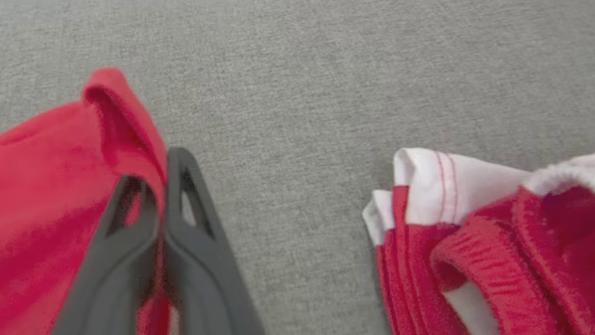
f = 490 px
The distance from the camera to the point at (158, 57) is 21.7cm.
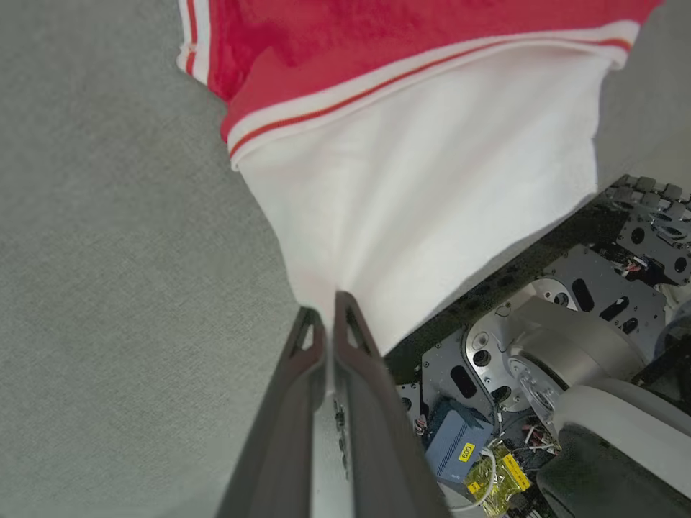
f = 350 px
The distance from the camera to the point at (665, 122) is 23.9cm.
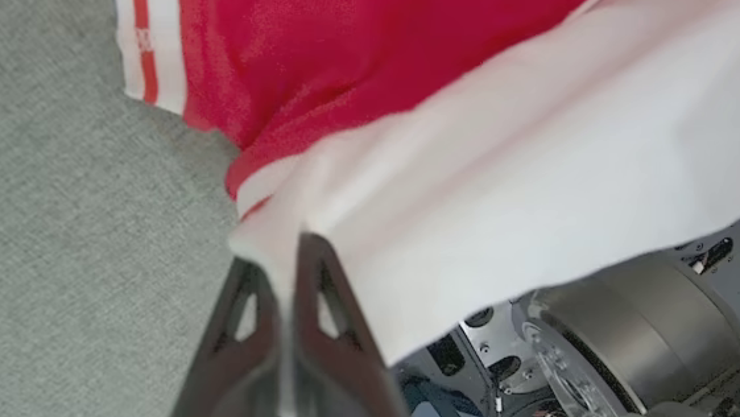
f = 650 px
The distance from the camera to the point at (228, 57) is 15.9cm.
